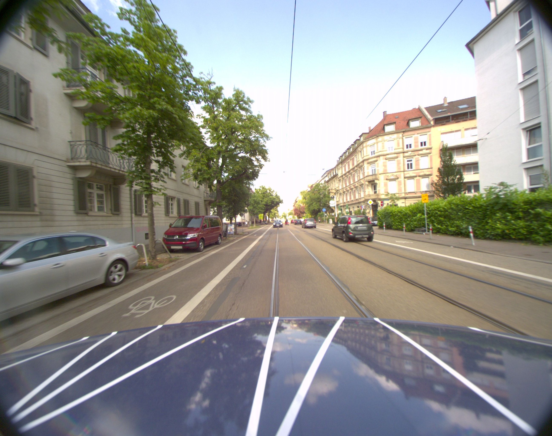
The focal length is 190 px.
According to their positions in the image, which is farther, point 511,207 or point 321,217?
point 321,217

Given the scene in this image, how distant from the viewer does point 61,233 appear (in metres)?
8.38

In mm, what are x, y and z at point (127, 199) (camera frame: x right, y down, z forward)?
(-9354, -1274, 12146)

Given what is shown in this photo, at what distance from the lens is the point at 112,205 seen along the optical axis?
10909 mm

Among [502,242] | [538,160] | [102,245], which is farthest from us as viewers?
[538,160]

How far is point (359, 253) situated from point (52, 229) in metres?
13.0

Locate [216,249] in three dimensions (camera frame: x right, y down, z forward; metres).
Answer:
(-3.81, 1.84, 12.07)

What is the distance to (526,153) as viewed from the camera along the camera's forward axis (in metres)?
13.0

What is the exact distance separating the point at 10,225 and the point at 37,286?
629cm

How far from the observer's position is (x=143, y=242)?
13280 mm

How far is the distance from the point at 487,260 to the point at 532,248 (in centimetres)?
337

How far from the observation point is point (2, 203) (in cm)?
673

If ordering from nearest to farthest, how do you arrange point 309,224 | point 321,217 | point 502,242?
1. point 502,242
2. point 309,224
3. point 321,217

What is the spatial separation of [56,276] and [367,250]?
999cm

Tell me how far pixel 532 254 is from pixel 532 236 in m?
1.67

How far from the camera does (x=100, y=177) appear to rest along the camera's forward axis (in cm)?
1035

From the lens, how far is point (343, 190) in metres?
50.0

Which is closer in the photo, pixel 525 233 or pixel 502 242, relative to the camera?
pixel 525 233

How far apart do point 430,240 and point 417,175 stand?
26021 millimetres

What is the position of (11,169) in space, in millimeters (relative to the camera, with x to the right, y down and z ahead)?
(-9339, -1781, 6813)

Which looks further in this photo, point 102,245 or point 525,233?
point 525,233

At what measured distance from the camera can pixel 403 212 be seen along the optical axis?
667 inches

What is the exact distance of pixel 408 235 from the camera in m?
14.6
